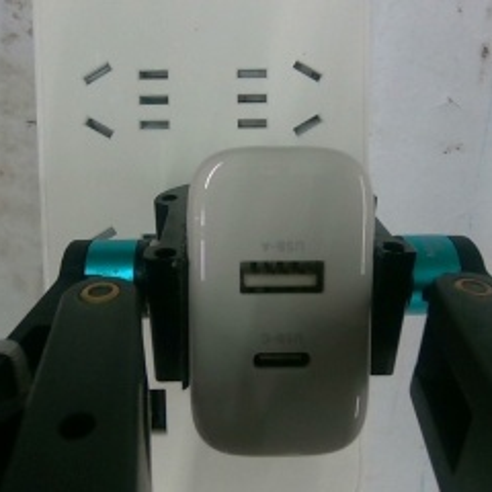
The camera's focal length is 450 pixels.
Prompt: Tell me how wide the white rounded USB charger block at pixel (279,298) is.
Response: approx. 3.0 centimetres

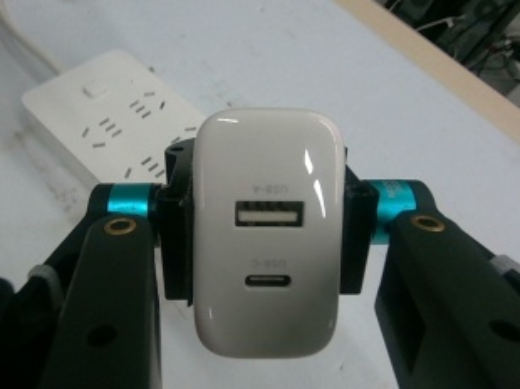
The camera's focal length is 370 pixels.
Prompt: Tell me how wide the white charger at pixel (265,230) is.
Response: approx. 3.2 centimetres

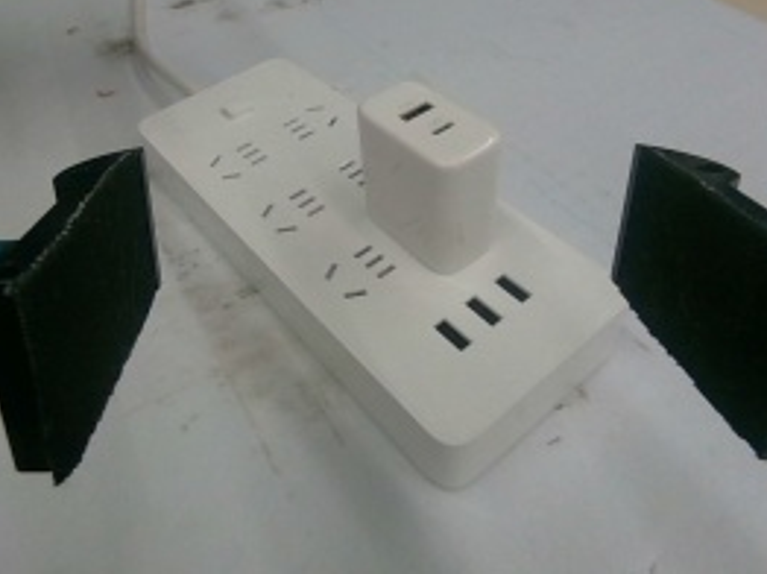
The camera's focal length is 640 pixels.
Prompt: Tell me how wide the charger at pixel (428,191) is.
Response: approx. 4.5 centimetres

